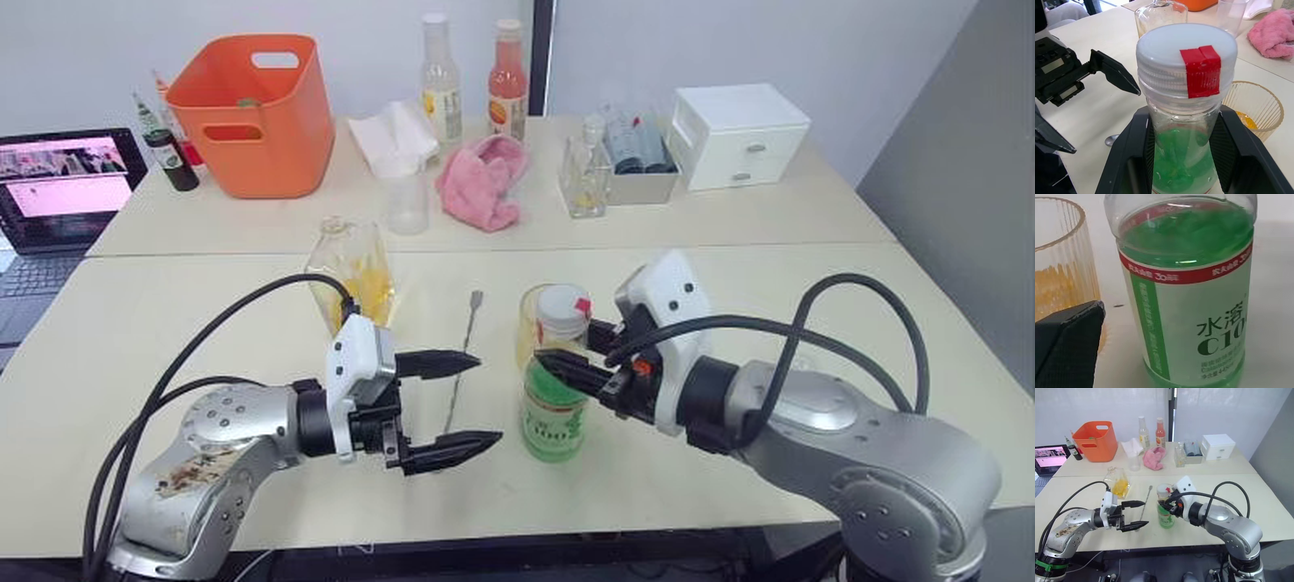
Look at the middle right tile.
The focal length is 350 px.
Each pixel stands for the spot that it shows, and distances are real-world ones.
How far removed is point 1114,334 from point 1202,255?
13.4 cm

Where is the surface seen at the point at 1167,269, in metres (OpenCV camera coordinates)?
(0.001, -0.009, 0.144)

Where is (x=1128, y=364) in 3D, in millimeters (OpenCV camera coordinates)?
(-23, 48, 234)

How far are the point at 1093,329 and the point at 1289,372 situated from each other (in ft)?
0.54

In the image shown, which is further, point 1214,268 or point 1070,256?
point 1070,256

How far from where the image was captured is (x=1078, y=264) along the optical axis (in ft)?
0.64

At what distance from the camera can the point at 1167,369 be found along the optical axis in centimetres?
18.7

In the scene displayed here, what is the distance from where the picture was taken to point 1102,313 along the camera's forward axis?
10.5cm

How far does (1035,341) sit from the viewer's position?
0.07m

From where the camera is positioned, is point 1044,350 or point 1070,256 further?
point 1070,256

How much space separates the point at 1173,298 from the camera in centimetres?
15.3

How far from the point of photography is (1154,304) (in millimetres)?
159

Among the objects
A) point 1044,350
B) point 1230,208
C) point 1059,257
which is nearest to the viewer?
point 1044,350

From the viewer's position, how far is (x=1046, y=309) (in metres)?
0.20

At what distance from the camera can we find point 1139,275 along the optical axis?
153 mm

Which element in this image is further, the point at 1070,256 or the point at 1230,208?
the point at 1070,256

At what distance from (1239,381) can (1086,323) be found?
5.78 inches

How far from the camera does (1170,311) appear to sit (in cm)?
15.8

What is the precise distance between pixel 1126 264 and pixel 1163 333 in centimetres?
3.8

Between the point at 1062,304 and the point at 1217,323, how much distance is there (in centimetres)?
9.0

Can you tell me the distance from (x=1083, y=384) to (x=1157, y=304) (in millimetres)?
76

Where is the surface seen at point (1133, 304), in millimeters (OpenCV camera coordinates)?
(-15, 7, 174)

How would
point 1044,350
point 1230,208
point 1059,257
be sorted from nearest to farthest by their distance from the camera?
1. point 1044,350
2. point 1230,208
3. point 1059,257
